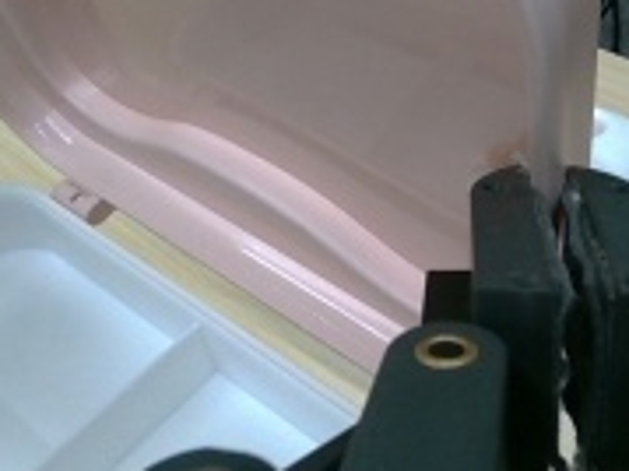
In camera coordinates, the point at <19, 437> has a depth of 24.4 cm.
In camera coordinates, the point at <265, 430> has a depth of 23.4 cm.
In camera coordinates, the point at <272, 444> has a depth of 23.1 cm.
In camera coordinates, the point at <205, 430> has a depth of 23.8 cm.
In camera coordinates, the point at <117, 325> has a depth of 26.5 cm.
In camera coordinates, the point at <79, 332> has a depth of 26.6 cm.
